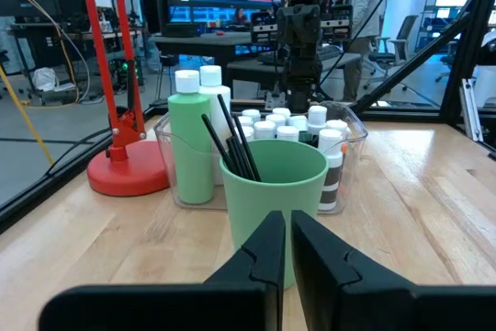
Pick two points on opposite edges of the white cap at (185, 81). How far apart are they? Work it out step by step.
Actual size ≈ 2.6 cm
Edges: (175, 81), (198, 81)
Apparent size = 198 - 175 = 23 px
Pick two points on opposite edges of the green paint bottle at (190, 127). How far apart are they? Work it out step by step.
Actual size ≈ 16.5 cm
Edges: (188, 70), (193, 203)
Apparent size = √((193 - 188)² + (203 - 70)²) = 133 px
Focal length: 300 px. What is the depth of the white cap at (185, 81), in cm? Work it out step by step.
Depth = focal length · actual size / apparent size = 300 · 2.6 / 23 = 33.9 cm
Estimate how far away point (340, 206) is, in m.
0.383
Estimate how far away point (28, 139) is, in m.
2.757
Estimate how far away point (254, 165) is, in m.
0.269
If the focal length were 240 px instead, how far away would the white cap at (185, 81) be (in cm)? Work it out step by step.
Depth = focal length · actual size / apparent size = 240 · 2.6 / 23 = 27.1 cm
